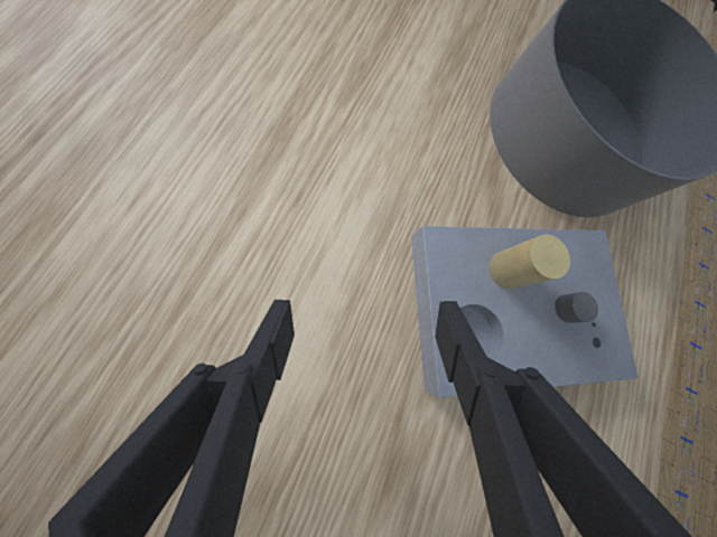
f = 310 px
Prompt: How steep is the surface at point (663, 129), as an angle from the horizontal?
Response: 90 deg.

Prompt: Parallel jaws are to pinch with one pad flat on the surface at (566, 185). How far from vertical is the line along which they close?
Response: 90 deg.

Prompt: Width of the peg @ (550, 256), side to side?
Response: 3.2 centimetres.

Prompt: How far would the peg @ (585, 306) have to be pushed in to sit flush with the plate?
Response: 1.7 centimetres.

